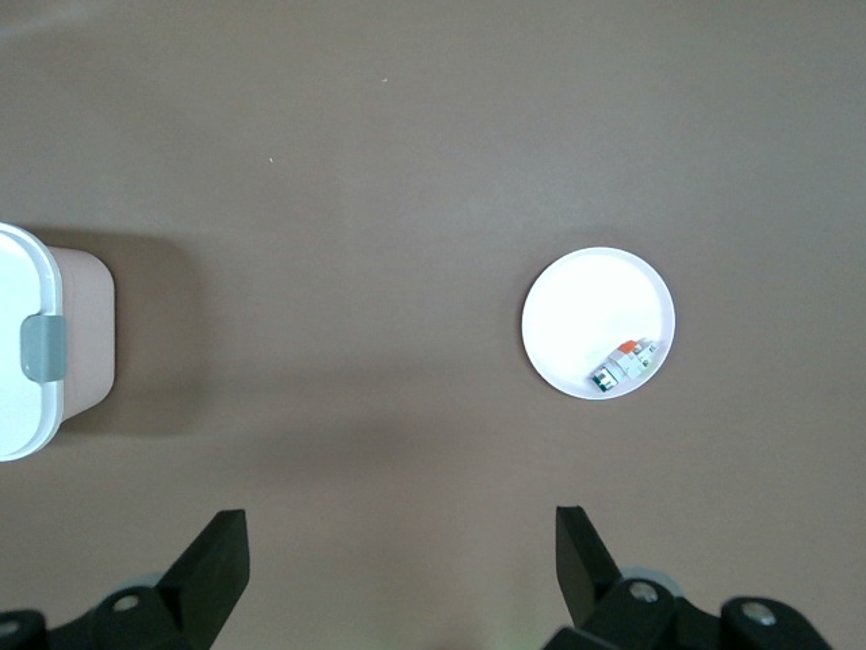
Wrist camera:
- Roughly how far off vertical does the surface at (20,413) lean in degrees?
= 89
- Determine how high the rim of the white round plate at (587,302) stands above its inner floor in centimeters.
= 1.1
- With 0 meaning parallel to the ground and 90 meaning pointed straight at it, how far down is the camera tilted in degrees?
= 84
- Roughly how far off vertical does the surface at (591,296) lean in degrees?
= 89
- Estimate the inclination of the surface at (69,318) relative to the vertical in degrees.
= 20
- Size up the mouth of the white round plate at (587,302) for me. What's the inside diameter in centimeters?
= 16.7
